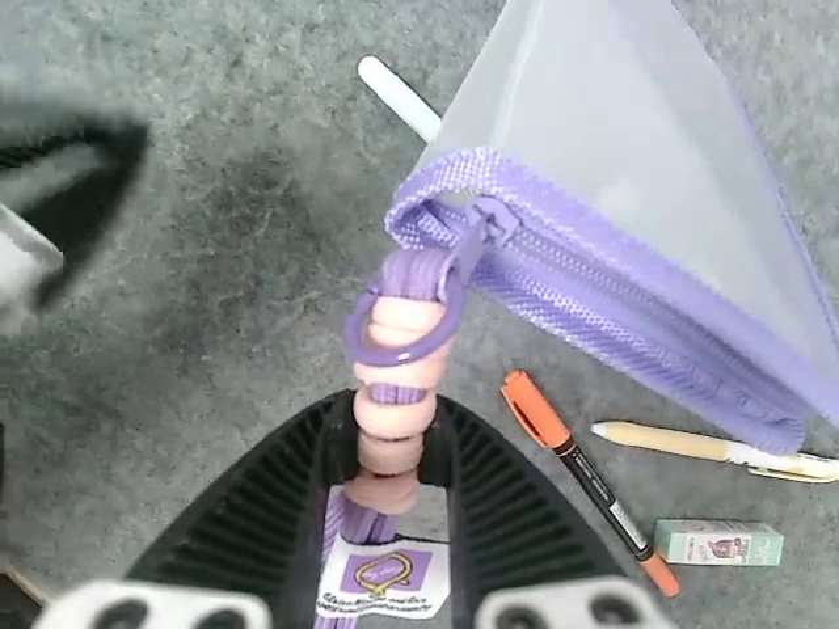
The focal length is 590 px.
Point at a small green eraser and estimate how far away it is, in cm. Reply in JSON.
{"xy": [698, 543], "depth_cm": 28.3}
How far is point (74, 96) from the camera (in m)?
0.260
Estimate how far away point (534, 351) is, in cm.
28.6
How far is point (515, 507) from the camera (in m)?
0.096
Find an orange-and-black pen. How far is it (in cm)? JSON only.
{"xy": [528, 405], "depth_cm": 27.6}
